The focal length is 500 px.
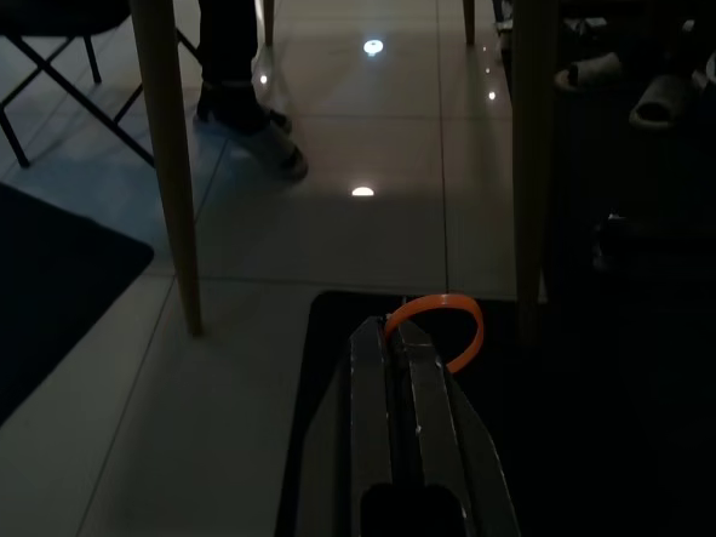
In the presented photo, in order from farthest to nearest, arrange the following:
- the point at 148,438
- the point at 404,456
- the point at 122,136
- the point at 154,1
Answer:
the point at 122,136 → the point at 148,438 → the point at 154,1 → the point at 404,456

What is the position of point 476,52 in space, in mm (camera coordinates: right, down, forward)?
(360, -653, 1506)

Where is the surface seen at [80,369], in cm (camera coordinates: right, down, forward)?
(-51.8, 18.8, 91.2)

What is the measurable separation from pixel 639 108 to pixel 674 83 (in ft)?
0.326

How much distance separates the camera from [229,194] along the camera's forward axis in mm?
1174

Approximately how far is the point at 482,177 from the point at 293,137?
1.619ft

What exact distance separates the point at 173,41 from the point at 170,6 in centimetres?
3.7

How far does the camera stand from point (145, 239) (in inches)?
43.43

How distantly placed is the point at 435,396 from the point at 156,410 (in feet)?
2.916

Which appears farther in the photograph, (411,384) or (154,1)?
(154,1)

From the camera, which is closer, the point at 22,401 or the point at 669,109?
the point at 22,401

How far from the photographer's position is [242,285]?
1.005 m

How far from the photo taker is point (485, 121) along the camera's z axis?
1.303 metres

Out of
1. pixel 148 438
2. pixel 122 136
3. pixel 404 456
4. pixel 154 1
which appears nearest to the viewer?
pixel 404 456

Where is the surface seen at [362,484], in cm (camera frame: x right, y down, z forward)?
(0.1, 2.9, 6.6)

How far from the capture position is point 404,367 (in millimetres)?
86

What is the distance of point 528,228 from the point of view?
725mm

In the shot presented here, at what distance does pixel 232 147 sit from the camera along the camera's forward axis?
1281 millimetres

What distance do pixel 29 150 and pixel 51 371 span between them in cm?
72.5

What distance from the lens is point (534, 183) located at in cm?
67.1

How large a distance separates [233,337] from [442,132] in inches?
29.37

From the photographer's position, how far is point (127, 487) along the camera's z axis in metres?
0.783

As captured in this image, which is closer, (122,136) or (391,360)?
(391,360)
